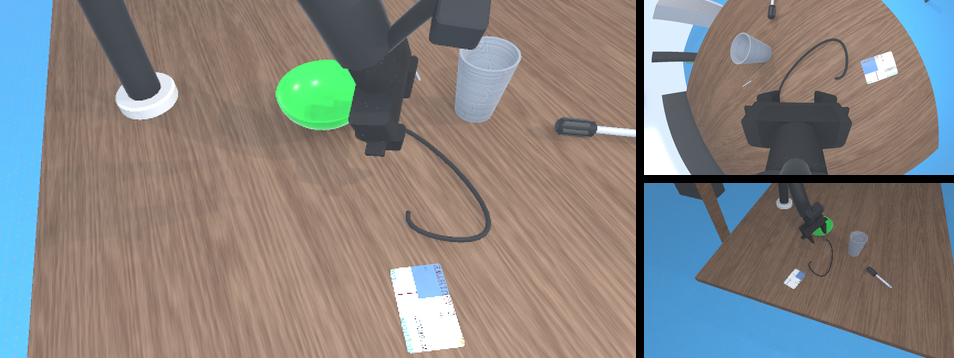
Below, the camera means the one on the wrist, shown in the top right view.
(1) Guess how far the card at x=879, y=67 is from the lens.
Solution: Approximately 8.0 inches.
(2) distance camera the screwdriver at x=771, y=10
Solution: 10.1 inches from the camera.
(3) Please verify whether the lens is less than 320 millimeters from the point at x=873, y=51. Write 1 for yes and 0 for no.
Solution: 1
